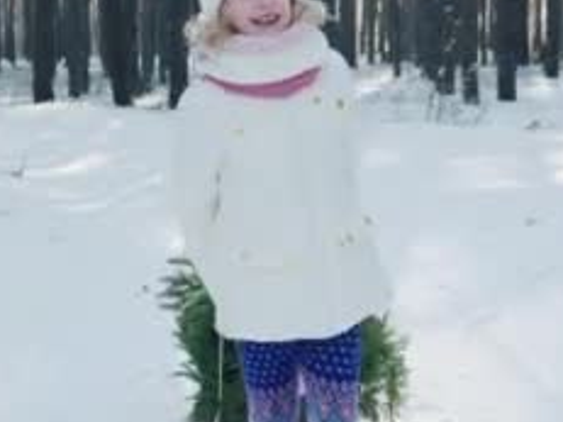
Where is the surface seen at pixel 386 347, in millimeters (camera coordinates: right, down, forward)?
(405, 527, 4796)

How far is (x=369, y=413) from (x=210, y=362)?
638mm

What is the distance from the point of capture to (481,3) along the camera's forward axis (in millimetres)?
38708

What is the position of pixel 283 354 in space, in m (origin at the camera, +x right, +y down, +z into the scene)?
(0.01, 0.41, 3.58)

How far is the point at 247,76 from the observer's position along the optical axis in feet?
11.1

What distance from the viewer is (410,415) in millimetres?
5391

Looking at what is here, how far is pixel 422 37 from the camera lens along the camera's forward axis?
99.4ft

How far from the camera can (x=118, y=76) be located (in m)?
21.5

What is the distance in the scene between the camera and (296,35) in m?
3.43

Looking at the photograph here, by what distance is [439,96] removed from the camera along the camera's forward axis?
854 inches

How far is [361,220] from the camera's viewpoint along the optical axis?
3.56 metres

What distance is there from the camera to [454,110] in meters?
18.7

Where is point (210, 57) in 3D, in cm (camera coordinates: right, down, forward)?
(-19, -41, 343)
